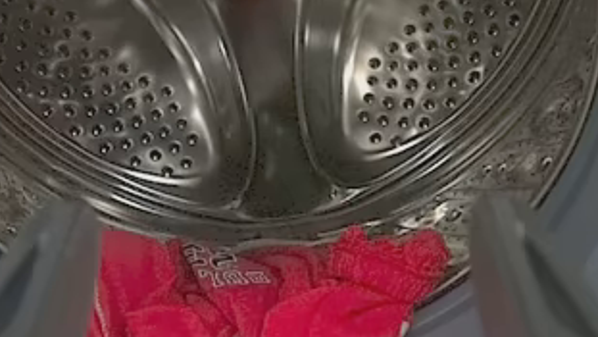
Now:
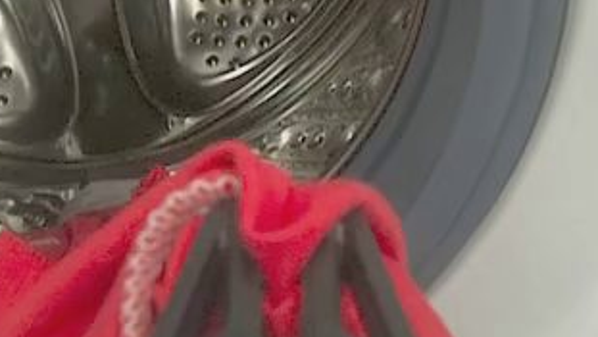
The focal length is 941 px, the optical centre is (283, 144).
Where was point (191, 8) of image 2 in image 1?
[360, 90]
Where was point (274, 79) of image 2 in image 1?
[431, 158]
